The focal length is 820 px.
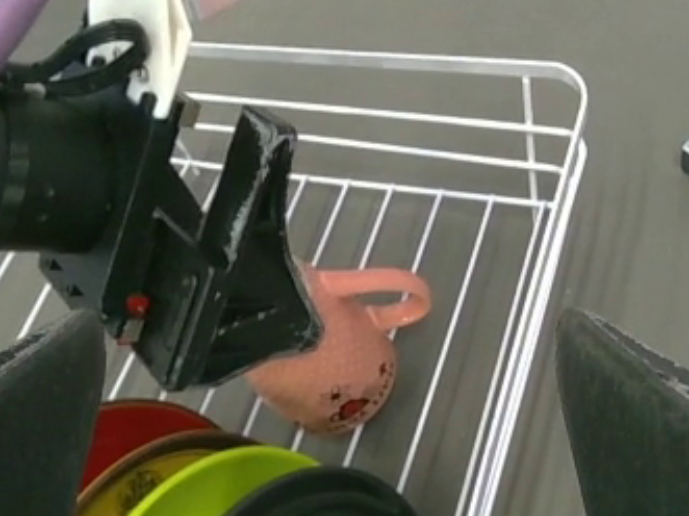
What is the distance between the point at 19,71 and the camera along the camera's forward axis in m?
0.258

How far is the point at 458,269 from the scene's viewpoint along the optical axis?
1.507 ft

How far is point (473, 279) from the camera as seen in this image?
0.454 m

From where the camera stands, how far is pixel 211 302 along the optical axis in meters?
0.272

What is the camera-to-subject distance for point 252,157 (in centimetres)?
26.4

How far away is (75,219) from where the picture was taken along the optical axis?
26.9 cm

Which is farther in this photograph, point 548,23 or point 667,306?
point 548,23

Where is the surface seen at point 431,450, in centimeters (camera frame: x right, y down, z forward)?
(4.4, 9.7, 41.6)

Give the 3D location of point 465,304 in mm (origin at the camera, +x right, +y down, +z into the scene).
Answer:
(66, 25, 448)

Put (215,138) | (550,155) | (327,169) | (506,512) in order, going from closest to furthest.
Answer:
(506,512) → (550,155) → (327,169) → (215,138)

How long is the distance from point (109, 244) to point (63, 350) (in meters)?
0.155

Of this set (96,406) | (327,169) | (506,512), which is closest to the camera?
(96,406)

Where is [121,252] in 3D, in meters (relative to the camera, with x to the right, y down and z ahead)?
(-0.075, -0.002, 0.276)

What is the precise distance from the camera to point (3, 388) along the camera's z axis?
10.5 cm

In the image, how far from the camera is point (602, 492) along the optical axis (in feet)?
0.409

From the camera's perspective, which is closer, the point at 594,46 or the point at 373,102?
the point at 594,46

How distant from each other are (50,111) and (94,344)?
0.142 metres

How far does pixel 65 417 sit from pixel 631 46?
455 millimetres

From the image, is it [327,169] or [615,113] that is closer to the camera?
[615,113]

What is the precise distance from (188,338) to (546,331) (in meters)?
0.219

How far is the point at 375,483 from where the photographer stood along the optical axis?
1.118ft

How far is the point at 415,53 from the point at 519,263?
178mm

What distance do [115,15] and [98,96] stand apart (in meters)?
0.028
